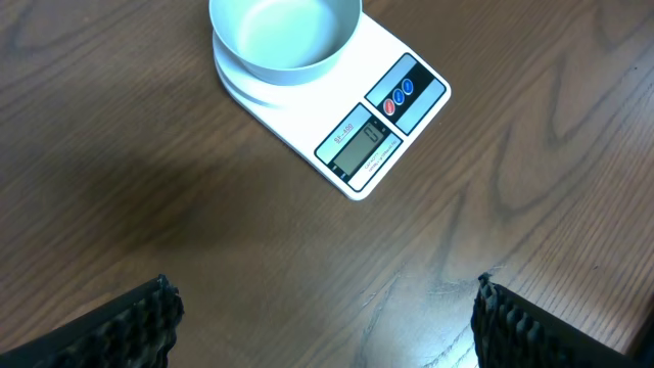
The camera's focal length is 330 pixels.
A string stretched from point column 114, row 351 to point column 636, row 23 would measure 21.7 in.
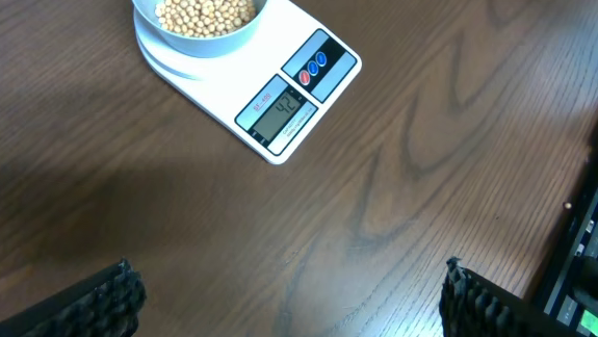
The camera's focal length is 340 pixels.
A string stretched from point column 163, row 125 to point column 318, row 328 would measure 9.5 in.
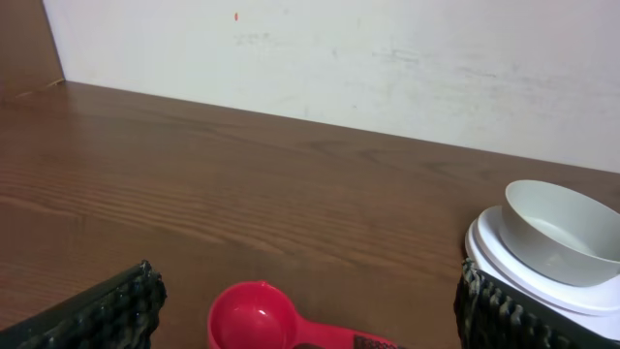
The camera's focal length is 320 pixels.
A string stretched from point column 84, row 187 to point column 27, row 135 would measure 6.9 in.
